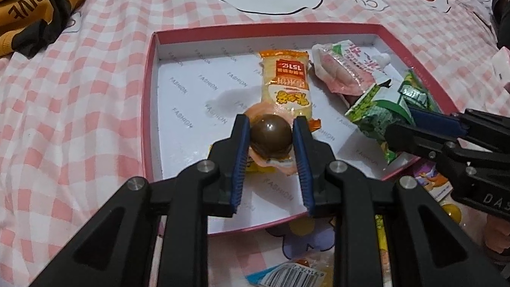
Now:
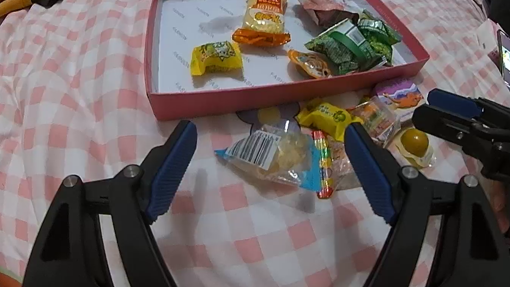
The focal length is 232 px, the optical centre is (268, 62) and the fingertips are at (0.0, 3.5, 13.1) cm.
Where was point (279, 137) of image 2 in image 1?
[324, 273]
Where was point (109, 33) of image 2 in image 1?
[95, 119]
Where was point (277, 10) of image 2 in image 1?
[302, 84]
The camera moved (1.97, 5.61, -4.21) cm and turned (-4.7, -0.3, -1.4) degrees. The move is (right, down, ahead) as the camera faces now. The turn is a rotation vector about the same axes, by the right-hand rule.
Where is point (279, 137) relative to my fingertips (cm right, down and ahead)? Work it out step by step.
Match in image 1: (324, 273)
Lens distortion: too large to triangulate
Depth ≈ 12.9 cm
Right of the camera = (x - centre x) · depth / focal length = (279 - 268) · 12.9 / 232 = 0.6 cm
Down from the camera = (y - centre y) · depth / focal length = (137 - 62) · 12.9 / 232 = 4.2 cm
Offset = (right, down, depth) - fingertips = (0.6, 4.2, 12.9) - (0.0, 3.5, 13.1) = (0.6, 0.7, -0.2) cm
Between the fingers? yes
